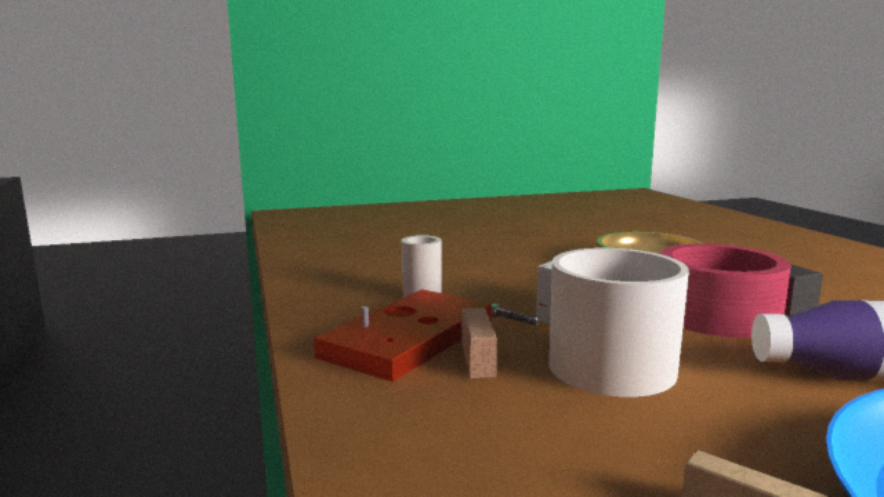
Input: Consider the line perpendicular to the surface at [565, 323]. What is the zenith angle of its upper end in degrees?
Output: 89 degrees
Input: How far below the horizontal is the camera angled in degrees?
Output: 14 degrees
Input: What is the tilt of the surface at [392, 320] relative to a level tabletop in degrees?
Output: 7 degrees
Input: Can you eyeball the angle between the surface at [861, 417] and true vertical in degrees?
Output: 39 degrees
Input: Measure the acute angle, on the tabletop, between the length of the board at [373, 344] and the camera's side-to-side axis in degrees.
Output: 57 degrees
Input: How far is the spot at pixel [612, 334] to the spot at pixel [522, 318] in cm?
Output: 12.7 centimetres
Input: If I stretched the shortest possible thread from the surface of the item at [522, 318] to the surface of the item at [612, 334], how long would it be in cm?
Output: 3.9 centimetres
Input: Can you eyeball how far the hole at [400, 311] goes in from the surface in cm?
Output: 0.4 centimetres
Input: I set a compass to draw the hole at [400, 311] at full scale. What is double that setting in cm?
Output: 2.4 centimetres
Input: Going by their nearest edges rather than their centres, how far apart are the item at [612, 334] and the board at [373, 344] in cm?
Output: 6.7 centimetres
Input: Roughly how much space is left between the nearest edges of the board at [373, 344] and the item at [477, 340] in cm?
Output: 0.5 centimetres
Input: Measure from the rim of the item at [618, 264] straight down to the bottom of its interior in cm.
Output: 6.5 centimetres
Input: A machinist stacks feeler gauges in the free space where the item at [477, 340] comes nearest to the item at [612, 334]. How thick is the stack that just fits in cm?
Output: 3.7 centimetres
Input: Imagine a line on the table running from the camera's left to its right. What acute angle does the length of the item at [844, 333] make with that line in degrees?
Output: 5 degrees
